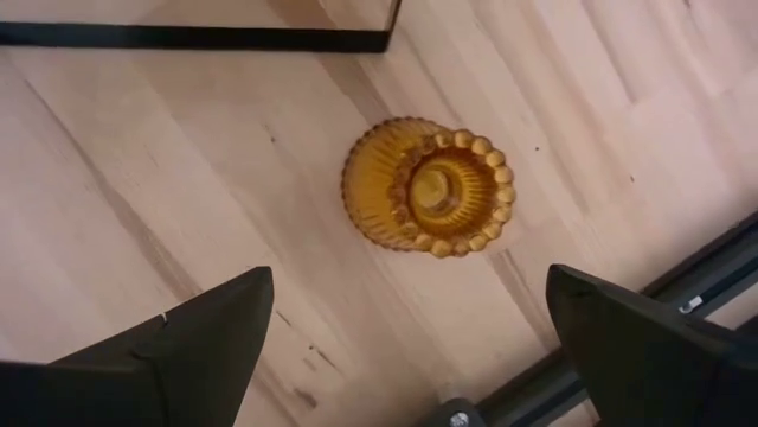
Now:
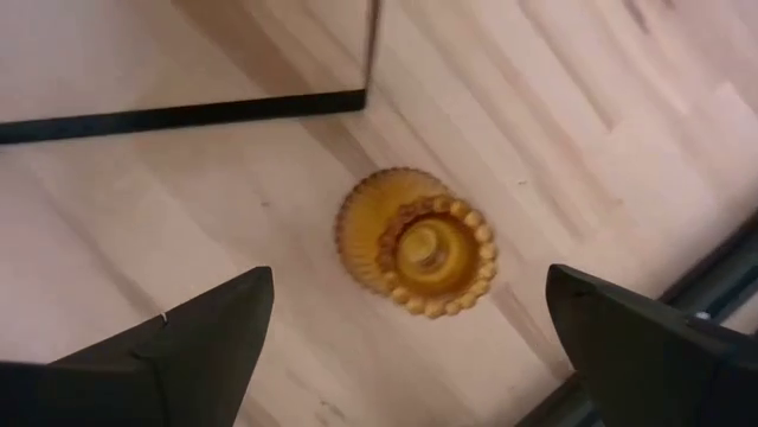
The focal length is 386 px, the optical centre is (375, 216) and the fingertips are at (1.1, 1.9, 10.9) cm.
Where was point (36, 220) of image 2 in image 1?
[32, 130]
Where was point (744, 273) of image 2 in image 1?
[745, 263]
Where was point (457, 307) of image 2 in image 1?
[466, 248]
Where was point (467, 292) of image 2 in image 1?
[477, 234]
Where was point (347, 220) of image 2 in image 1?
[356, 164]
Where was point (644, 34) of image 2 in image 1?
[685, 6]
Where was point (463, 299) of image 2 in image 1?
[473, 241]
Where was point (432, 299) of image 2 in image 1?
[442, 240]
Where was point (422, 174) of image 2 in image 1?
[436, 127]
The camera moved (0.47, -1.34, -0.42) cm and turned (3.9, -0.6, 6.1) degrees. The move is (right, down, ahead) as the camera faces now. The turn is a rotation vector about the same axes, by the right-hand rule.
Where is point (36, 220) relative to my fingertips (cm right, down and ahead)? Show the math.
Same point in image 1: (32, 130)
Lens distortion: small
Corrected for the turn = (32, 130) rotated by (-3.9, 0.6, -6.1) degrees = (37, 194)
Shift in y = 194 - 220 = -26 px
Pixels from centre = 194 - 216 = -22 px
Depth = (focal length * move down - pixels from centre * move ahead) / shift = (386 * (-1.34) - (-22) * (-0.42)) / (-26) = (-517.24 - 9.24) / (-26) = -526.48 / (-26) = 20.2 cm
Right of the camera ≈ -18.0 cm
Down from the camera ≈ 0.2 cm
Offset = (right, down, depth) - fingertips = (-18.0, 0.2, 20.2) - (1.1, 1.9, 10.9) = (-19.1, -1.7, 9.3) cm
Between the fingers? no
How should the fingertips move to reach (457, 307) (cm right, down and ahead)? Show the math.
Same point in image 1: (466, 248)
Lens distortion: small
Corrected for the turn = (466, 248) rotated by (-3.9, 0.6, -6.1) degrees = (475, 265)
Shift in y = 265 - 307 = -42 px
Pixels from centre = 265 - 216 = 49 px
Depth = (focal length * move down - pixels from centre * move ahead) / shift = (386 * (-1.34) - 49 * (-0.42)) / (-42) = (-517.24 - (-20.58)) / (-42) = -496.66 / (-42) = 11.8 cm
Right of the camera = (x - centre x) * depth / focal length = (457 - 375) * 11.8 / 386 = 2.5 cm
Down from the camera = (y - centre y) * depth / focal length = (307 - 216) * 11.8 / 386 = 2.8 cm
Offset = (right, down, depth) - fingertips = (2.5, 2.8, 11.8) - (1.1, 1.9, 10.9) = (1.4, 0.9, 0.9) cm
Between the fingers? maybe
